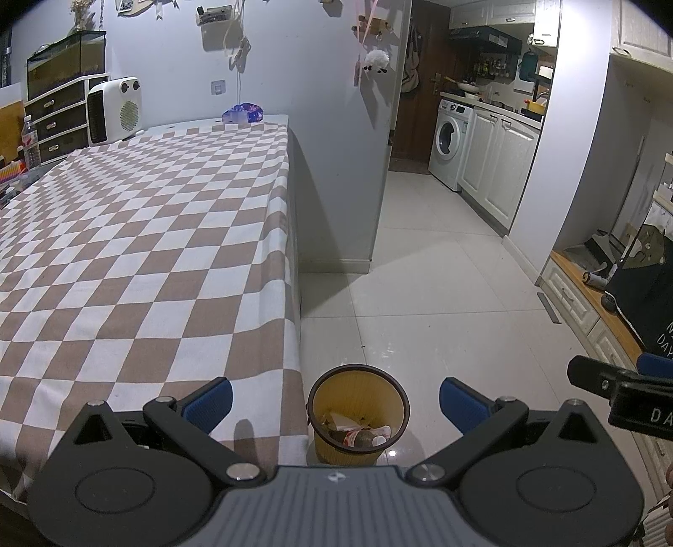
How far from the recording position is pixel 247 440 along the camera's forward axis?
0.497 feet

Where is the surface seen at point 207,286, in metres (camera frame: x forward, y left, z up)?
(0.245, 0.106, 0.018)

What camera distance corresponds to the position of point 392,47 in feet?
2.793

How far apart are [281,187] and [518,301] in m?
1.560

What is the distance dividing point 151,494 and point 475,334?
142.6 centimetres

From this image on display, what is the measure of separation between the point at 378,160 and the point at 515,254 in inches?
48.59

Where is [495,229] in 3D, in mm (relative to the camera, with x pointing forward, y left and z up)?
(2102, -1204, 592)

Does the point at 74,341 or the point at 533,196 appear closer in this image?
the point at 74,341

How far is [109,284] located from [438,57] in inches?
140.68

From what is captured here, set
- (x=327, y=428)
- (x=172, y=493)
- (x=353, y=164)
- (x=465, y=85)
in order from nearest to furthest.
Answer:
(x=172, y=493)
(x=327, y=428)
(x=353, y=164)
(x=465, y=85)

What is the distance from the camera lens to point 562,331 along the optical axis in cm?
135.9

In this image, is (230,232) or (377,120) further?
(377,120)

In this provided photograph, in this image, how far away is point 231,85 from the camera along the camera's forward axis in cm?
90.2

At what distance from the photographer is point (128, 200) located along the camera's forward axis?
15.01 inches

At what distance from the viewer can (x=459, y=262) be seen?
5.671 ft

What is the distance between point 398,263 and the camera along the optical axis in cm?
165.9

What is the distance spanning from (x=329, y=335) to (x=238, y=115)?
2.843ft

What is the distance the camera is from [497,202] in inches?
78.71

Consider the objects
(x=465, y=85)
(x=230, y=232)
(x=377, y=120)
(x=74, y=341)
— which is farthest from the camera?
(x=465, y=85)

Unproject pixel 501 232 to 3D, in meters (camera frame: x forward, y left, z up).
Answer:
(2.022, -1.212, 0.552)

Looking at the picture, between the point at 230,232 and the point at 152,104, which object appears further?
the point at 152,104

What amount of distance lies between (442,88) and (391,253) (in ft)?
7.699

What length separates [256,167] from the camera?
1.587 feet
